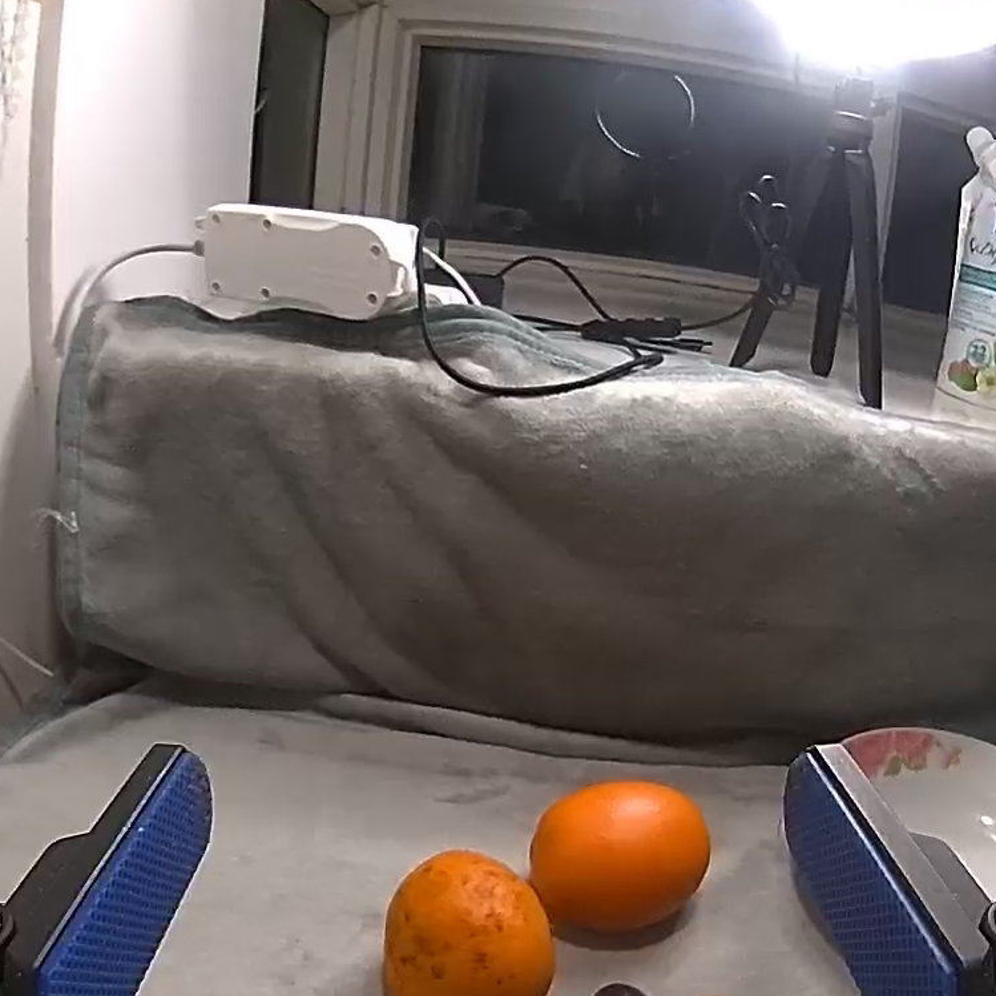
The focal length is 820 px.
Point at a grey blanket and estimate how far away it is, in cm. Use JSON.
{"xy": [680, 555], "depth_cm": 38.2}
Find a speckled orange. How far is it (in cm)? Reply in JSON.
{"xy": [472, 958], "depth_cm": 24.2}
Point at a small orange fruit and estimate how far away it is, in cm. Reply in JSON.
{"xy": [620, 855], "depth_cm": 29.8}
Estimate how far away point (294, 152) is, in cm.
95.5
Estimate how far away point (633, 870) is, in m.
0.297
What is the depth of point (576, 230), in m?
1.119
